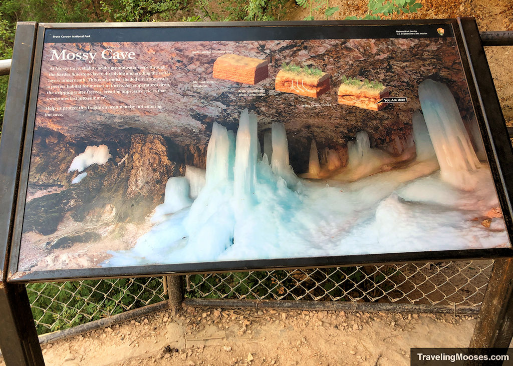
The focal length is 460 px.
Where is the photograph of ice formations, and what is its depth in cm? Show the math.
Position in the image: (258, 155)
Edges: (32, 169), (481, 144)
Span in pixels = sqrt((481 - 32)^2 + (169 - 144)^2) = 450 px
True span: about 95.8 cm
Distance from the camera = focal length * true span / span in pixels = 460 * 95.8 / 450 = 97.9 cm
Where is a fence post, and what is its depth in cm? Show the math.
Position in the image: (175, 292)
Edges: (174, 276), (175, 311)
Span in pixels = sqrt((175 - 174)^2 + (311 - 276)^2) = 35 px
True span: about 10.8 cm
Distance from the camera = focal length * true span / span in pixels = 460 * 10.8 / 35 = 141.9 cm
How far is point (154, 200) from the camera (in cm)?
94.9
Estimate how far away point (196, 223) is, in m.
0.94
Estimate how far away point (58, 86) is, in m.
0.97
